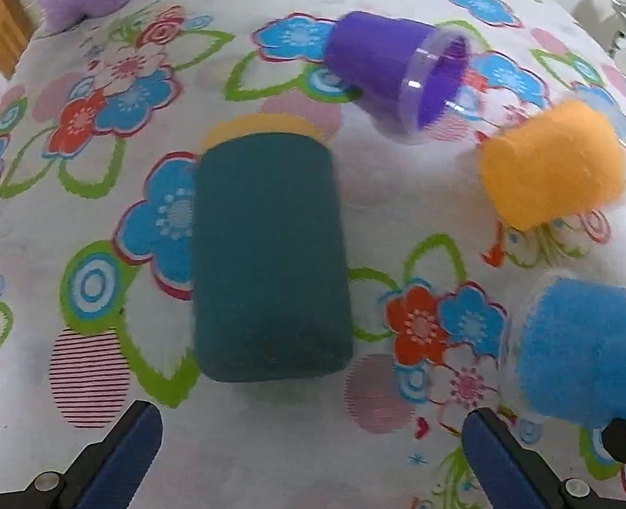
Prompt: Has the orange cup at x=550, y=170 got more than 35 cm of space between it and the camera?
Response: no

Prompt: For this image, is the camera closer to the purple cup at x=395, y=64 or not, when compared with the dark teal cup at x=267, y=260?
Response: no

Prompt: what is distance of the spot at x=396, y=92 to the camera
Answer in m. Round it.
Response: about 0.18 m

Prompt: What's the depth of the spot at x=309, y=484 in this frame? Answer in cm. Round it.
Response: about 14 cm

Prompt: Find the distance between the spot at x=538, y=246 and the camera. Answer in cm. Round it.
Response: about 19 cm

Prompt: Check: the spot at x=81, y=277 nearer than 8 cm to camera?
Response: no

